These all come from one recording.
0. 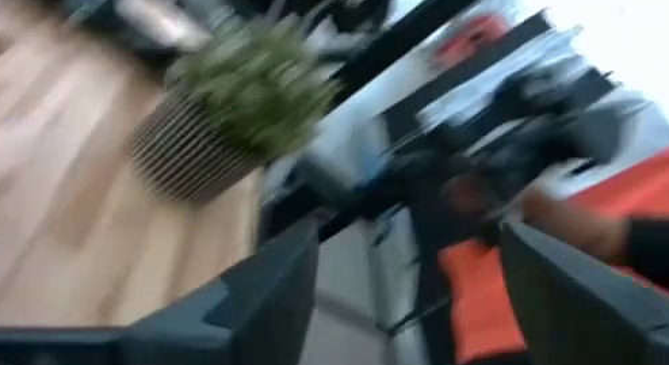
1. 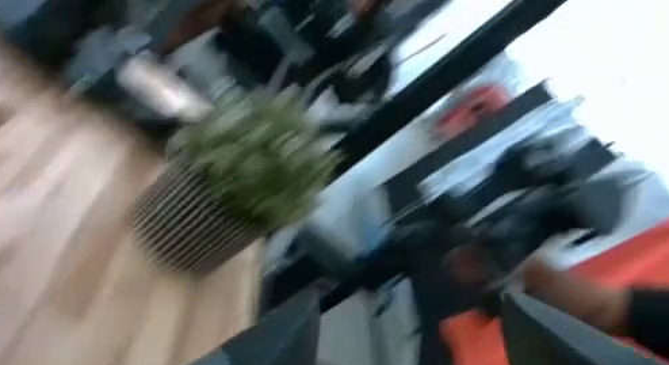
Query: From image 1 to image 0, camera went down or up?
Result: Down.
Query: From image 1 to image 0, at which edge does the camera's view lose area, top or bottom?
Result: Top.
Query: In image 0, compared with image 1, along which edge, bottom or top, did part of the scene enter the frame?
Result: Bottom.
